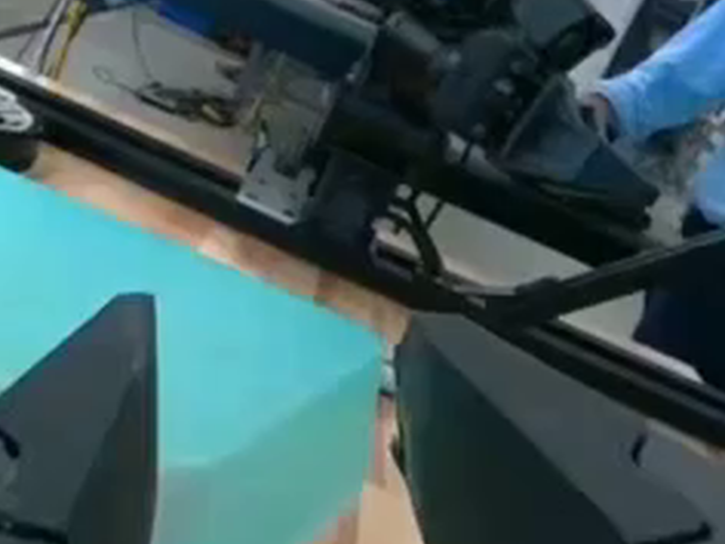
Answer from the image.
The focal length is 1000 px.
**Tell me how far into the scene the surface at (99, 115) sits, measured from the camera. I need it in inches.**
~32.0 inches

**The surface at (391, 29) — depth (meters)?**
~0.720 meters

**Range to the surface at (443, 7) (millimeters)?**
~695 millimeters

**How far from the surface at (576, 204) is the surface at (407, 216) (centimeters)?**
~12.8 centimeters

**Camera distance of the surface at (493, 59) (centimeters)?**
~70.3 centimeters

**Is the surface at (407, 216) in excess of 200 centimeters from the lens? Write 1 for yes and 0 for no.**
0

